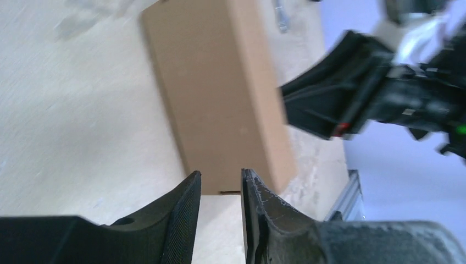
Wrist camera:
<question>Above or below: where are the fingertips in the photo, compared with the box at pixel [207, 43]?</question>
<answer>below</answer>
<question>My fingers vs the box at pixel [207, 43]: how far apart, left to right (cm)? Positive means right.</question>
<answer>-1.5</answer>
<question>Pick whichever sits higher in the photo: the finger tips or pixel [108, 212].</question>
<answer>the finger tips</answer>
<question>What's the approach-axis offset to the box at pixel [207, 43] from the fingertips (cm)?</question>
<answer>9.8</answer>
